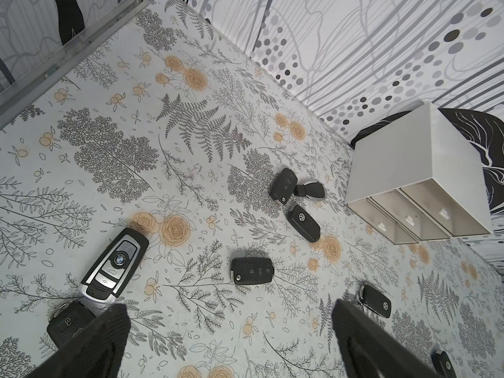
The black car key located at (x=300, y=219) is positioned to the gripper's right.
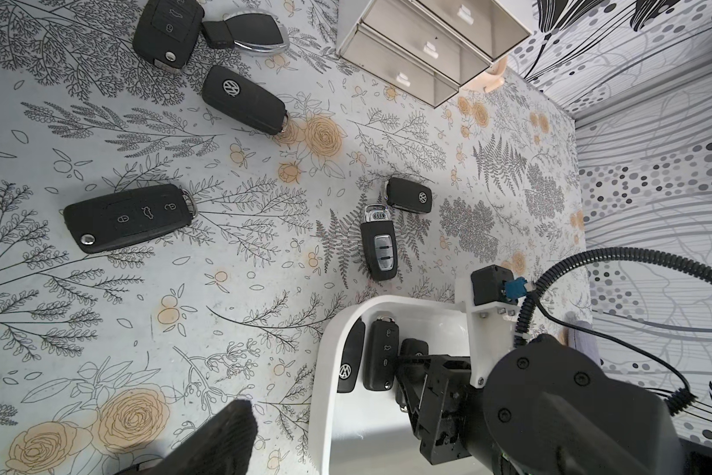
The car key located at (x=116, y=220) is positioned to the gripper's left.
